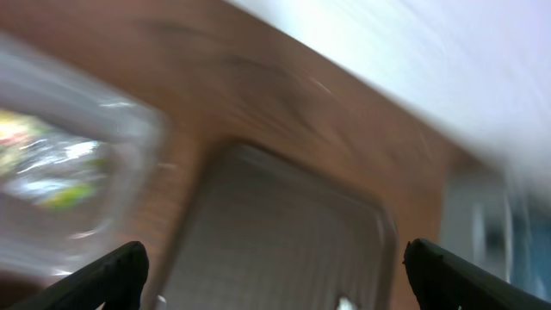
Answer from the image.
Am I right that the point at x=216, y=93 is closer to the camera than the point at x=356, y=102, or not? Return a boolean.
true
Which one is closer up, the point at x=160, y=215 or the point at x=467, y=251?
the point at x=160, y=215
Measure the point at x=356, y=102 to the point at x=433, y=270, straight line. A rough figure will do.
0.40 m
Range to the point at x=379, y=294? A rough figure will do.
0.39 m
